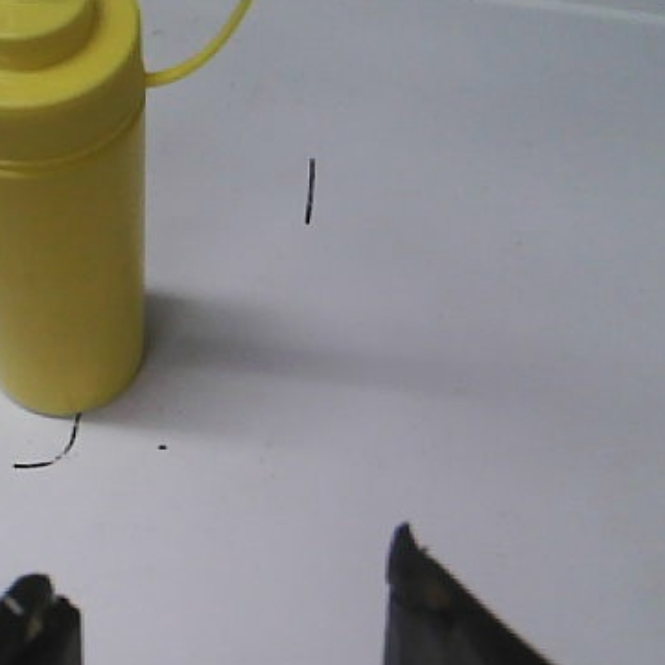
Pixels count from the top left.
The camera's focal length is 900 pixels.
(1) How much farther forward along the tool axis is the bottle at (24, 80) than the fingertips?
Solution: Approximately 0.127 metres
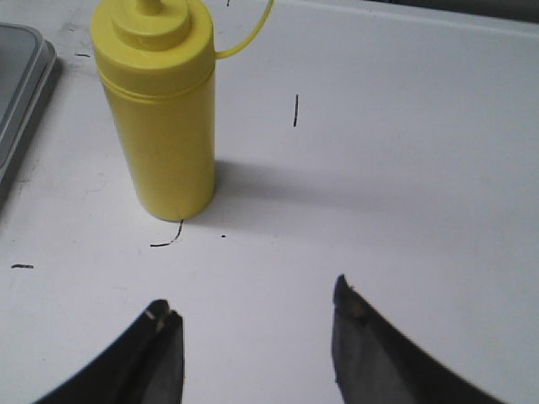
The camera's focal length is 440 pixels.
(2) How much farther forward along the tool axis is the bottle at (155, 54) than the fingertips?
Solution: Approximately 0.127 metres
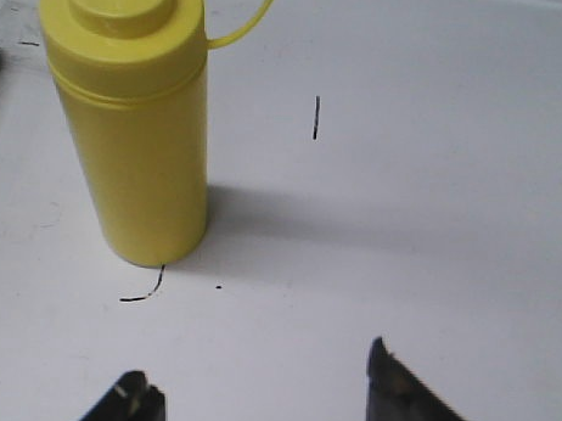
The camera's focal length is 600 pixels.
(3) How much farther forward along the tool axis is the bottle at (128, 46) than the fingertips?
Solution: Approximately 0.126 metres
